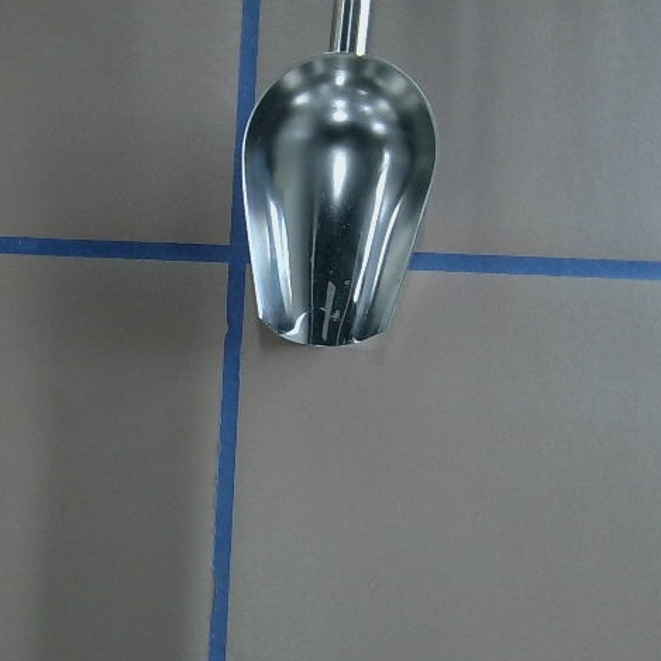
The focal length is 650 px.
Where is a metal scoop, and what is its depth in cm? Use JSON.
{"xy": [340, 134], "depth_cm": 32.8}
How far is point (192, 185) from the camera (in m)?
0.371
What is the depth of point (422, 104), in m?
0.318
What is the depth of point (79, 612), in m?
0.372
